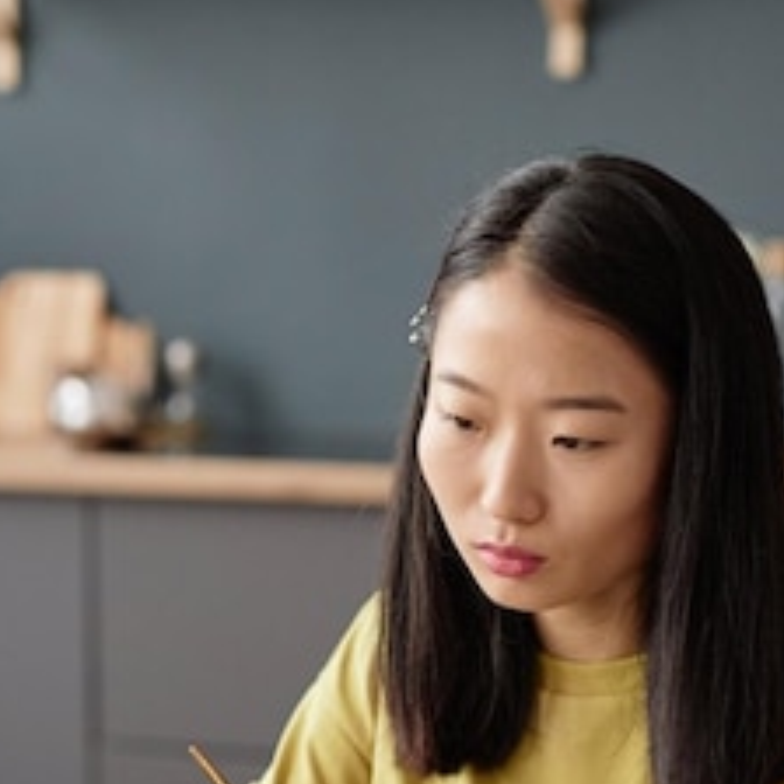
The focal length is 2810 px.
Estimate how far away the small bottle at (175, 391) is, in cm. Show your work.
Endpoints: (182, 337), (171, 453)
Real size ≈ 16.3 cm
Apparent size = √((182 − 171)² + (453 − 337)²) = 117 px
Depth = focal length × real size ÷ apparent size = 2810 × 16.3 ÷ 117 = 391.5 cm
